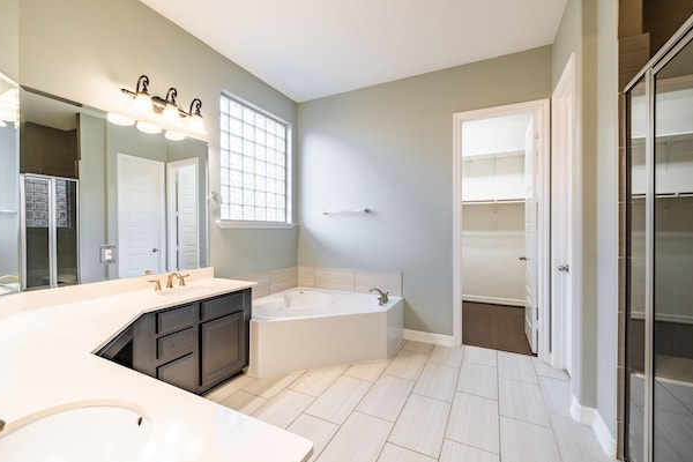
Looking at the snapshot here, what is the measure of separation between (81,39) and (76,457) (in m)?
2.27

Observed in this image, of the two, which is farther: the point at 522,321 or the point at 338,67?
the point at 522,321

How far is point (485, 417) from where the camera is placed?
1805 mm

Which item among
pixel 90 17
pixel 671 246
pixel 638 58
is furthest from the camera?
pixel 90 17

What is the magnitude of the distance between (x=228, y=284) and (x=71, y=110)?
1.50 meters

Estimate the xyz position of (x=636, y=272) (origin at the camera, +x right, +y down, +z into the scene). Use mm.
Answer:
(1329, 187, 1323)

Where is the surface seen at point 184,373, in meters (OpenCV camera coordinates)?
(-1.04, 0.91, 1.78)

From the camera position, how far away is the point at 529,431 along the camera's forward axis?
1.69 metres

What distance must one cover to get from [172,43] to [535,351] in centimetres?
413

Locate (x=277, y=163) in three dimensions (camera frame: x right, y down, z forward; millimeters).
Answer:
(-863, -842, 3465)

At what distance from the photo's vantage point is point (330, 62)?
2737 mm

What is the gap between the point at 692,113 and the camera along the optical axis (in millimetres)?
1070

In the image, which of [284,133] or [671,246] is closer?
[671,246]

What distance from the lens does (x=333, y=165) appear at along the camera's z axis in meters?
3.38

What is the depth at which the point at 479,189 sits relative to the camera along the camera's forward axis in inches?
178

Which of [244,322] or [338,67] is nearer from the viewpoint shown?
[244,322]

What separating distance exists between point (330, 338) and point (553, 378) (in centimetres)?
178

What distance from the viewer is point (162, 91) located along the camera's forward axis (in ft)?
7.06

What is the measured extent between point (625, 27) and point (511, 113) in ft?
4.03

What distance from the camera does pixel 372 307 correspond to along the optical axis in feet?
9.03

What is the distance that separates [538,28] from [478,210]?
2713mm

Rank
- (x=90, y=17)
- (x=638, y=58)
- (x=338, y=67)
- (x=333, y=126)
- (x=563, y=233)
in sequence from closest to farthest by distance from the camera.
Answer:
(x=638, y=58) < (x=90, y=17) < (x=563, y=233) < (x=338, y=67) < (x=333, y=126)

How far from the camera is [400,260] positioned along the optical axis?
3064 mm
